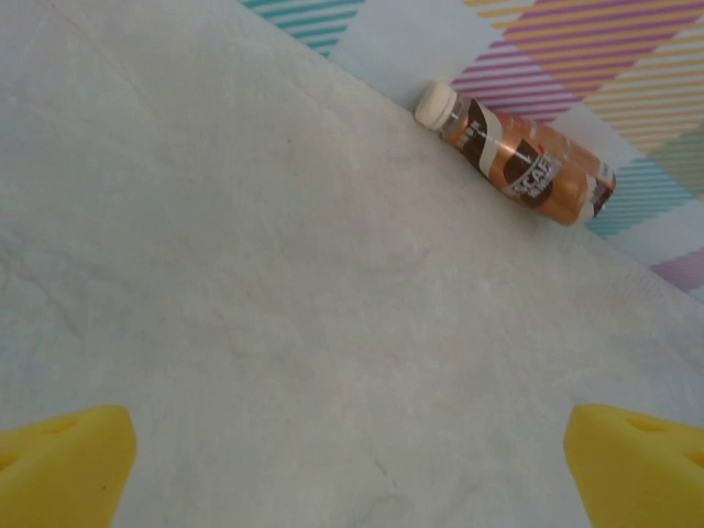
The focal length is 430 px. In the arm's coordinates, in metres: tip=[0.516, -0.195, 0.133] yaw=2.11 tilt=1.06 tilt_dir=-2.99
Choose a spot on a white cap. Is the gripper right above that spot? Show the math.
White cap: at (436, 105)
Spot straight below the gripper: (197, 459)
Gap right in the picture: about 0.125 m
Gap up in the picture: about 0.236 m
Picture right, in the arm's axes = (cos(yaw), sin(yaw)) = (cos(2.11), sin(2.11)) = (-0.513, 0.858)
Picture up, in the arm's axes = (-sin(yaw), cos(yaw)) = (-0.858, -0.513)
Move = gap right * picture right + gap up * picture up = 0.125 * (-0.513, 0.858) + 0.236 * (-0.858, -0.513) = (-0.267, -0.014) m
Goal = tip + move = (0.516, -0.195) + (-0.267, -0.014) = (0.249, -0.209) m
Length of the move = sqrt((-0.267)^2 + (-0.014)^2) = 0.267 m
Lined up (within 0.02 m)? 0.267 >= 0.02, so no
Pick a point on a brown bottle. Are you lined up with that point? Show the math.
Brown bottle: at (536, 165)
Spot straight below the gripper: (197, 459)
Gap right in the picture: about 0.202 m
Gap up in the picture: about 0.201 m
Picture right, in the arm's axes = (cos(yaw), sin(yaw)) = (cos(2.11), sin(2.11)) = (-0.513, 0.858)
Picture up, in the arm's axes = (-sin(yaw), cos(yaw)) = (-0.858, -0.513)
Move = gap right * picture right + gap up * picture up = 0.202 * (-0.513, 0.858) + 0.201 * (-0.858, -0.513) = (-0.276, 0.070) m
Goal = tip + move = (0.516, -0.195) + (-0.276, 0.070) = (0.240, -0.125) m
Length of the move = sqrt((-0.276)^2 + 0.070^2) = 0.285 m
Lined up (within 0.02 m)? 0.285 >= 0.02, so no
